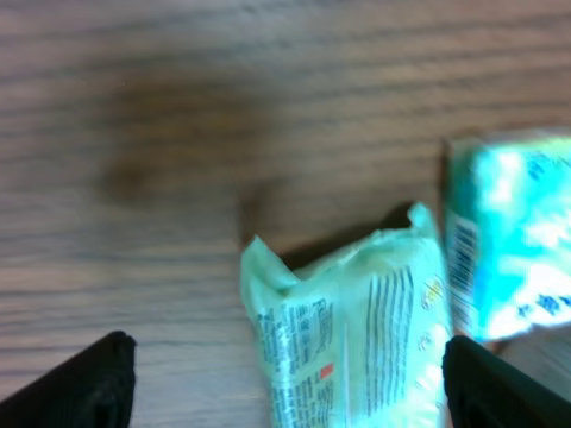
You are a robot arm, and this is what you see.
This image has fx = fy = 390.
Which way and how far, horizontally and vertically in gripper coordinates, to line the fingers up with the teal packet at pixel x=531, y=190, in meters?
Aligning the claw with the teal packet at pixel x=531, y=190 in the gripper's own frame takes 0.078 m to the right and 0.024 m up.
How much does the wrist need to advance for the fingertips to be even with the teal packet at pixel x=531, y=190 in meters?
To be level with the teal packet at pixel x=531, y=190, the gripper must still advance 0.049 m.
